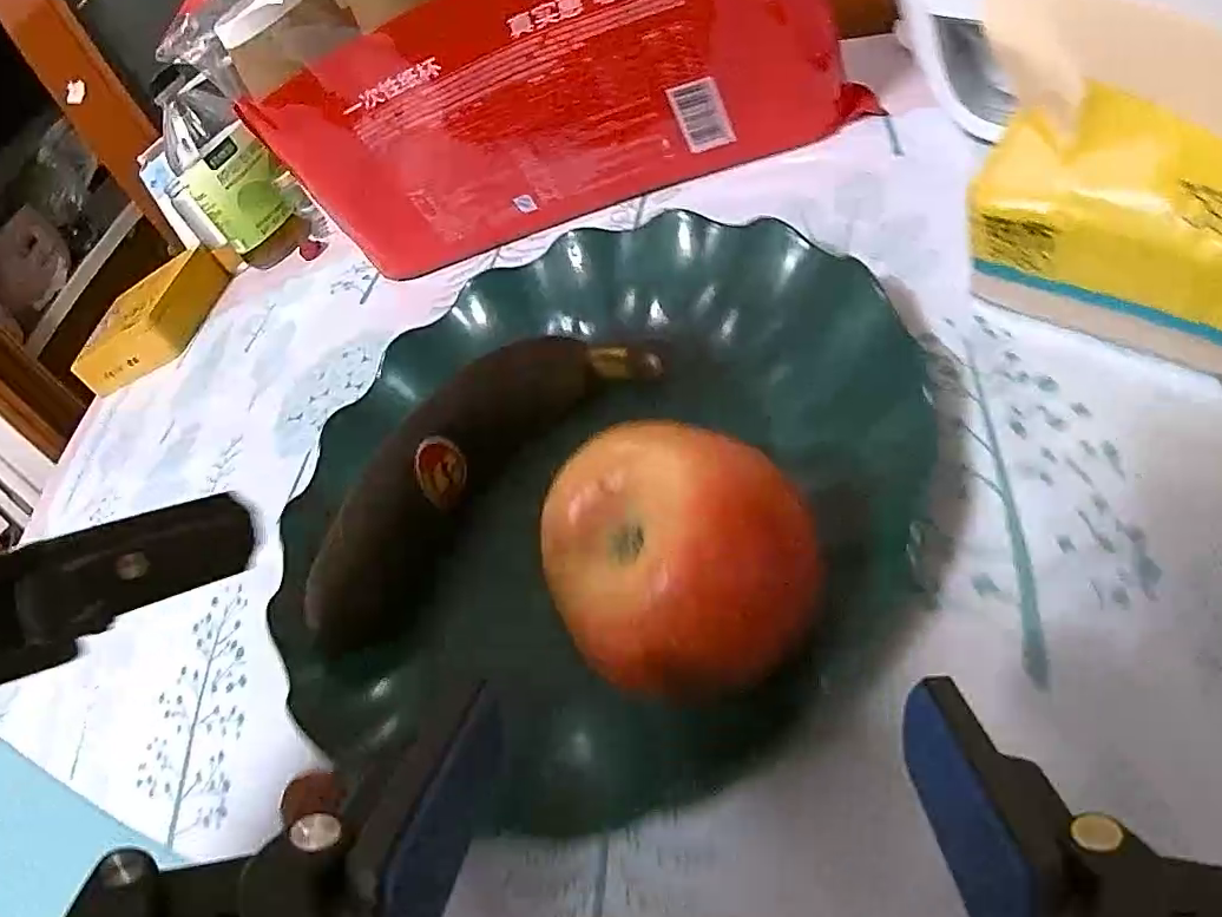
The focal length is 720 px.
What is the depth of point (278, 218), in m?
0.477
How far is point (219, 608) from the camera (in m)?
0.285
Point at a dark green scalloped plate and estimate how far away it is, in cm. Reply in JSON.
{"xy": [789, 347], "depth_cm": 24.4}
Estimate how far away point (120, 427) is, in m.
0.460
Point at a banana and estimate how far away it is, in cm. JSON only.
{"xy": [408, 497], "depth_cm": 23.5}
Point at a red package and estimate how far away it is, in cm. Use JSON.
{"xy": [664, 44], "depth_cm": 27.3}
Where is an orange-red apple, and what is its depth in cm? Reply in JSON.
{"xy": [684, 571], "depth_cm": 15.0}
